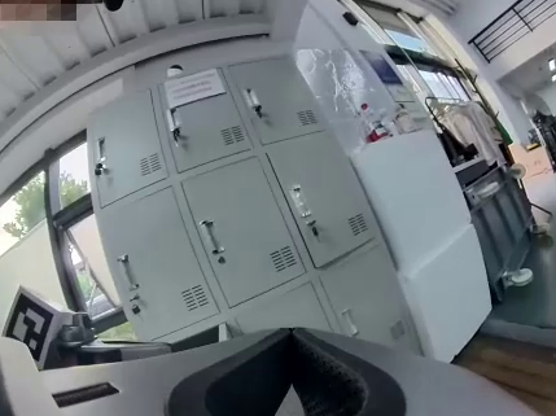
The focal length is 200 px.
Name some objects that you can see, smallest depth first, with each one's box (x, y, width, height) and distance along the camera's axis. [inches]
gray metal locker: [98, 188, 120, 153]; 19.8 in
white cabinet: [88, 52, 329, 299]; 22.9 in
gray metal locker: [183, 158, 122, 148]; 23.0 in
gray metal locker: [159, 86, 92, 86]; 23.1 in
gray metal locker: [236, 283, 96, 50]; 23.5 in
gray metal locker: [321, 245, 98, 107]; 25.8 in
gray metal locker: [268, 132, 109, 135]; 26.1 in
white cabinet: [400, 224, 91, 138]; 26.2 in
gray metal locker: [229, 57, 95, 87]; 26.6 in
white cabinet: [353, 131, 117, 141]; 27.8 in
clear plastic bottle: [362, 104, 31, 39]; 31.7 in

